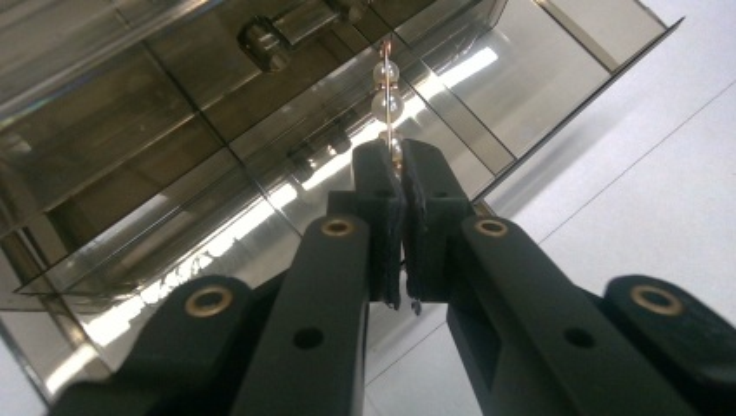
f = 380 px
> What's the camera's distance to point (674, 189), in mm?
178 millimetres from the camera.
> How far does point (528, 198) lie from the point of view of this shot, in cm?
It's about 17.5 centimetres away.
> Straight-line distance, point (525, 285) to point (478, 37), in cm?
They're about 17.2 centimetres apart.
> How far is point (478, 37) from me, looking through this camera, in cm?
Maybe 19.7 centimetres.
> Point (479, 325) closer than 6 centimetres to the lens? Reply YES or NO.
NO.
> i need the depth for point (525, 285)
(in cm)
It's about 6.2 centimetres away.
